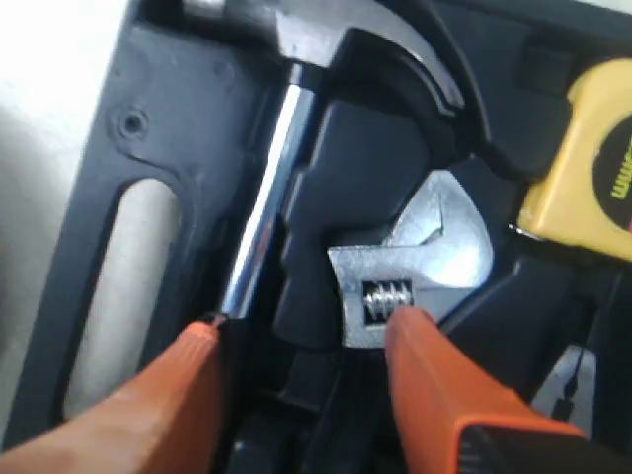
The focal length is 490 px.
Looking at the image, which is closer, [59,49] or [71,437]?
[71,437]

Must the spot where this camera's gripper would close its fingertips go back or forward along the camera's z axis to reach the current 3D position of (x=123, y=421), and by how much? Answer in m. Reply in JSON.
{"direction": "back", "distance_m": 0.049}

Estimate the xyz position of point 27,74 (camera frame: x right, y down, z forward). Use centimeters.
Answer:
(-10.4, -5.1, 17.8)

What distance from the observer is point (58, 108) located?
0.18 metres

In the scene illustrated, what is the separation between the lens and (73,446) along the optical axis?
6.3cm

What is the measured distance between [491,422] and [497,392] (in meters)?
0.01

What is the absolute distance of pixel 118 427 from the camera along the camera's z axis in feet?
0.23

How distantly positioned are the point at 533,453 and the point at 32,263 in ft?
0.59

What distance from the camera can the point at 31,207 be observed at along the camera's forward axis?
0.18m

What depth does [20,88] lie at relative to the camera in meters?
0.18

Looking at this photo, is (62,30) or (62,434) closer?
(62,434)

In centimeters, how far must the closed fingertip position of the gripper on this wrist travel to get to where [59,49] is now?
14.1

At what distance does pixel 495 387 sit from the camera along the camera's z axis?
84 mm

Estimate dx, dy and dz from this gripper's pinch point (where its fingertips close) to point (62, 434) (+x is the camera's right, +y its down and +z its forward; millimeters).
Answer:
(-34, -2, -53)

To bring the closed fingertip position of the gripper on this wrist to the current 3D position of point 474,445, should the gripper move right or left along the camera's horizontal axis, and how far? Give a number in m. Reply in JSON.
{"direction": "right", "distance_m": 0.023}

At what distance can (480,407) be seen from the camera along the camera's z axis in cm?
7.7

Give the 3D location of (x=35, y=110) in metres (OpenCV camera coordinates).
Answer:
(-0.102, -0.039, 0.179)

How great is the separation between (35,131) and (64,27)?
3.9cm

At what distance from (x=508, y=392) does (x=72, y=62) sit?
174 mm

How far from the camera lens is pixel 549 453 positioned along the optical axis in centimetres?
6.4

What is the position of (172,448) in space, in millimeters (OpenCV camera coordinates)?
(-21, 35, 74)

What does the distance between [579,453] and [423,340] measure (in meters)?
0.04

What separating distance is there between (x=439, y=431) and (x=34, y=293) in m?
0.16

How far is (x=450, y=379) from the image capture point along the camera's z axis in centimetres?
8.6
